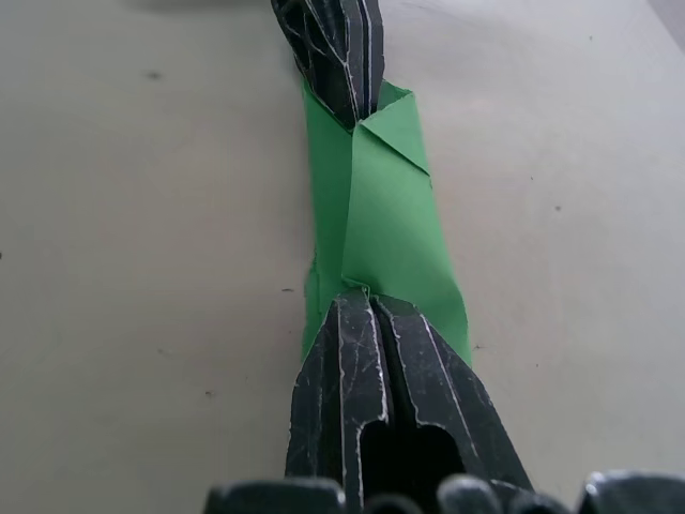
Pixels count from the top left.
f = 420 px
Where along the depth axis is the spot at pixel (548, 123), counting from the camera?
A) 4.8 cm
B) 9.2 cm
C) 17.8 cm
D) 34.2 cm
C) 17.8 cm
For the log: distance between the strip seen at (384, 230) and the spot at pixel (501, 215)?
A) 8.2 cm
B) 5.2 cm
B) 5.2 cm
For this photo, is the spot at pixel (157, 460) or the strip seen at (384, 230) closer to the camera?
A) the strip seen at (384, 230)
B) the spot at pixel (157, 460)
B) the spot at pixel (157, 460)
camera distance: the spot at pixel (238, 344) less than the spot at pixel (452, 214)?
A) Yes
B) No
A) Yes
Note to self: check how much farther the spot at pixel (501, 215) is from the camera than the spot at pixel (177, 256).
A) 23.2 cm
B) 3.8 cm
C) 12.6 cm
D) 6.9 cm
B) 3.8 cm
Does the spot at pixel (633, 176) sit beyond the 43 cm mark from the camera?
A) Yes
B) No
B) No
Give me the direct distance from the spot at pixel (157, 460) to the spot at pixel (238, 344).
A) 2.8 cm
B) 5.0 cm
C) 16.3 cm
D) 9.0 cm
A) 2.8 cm
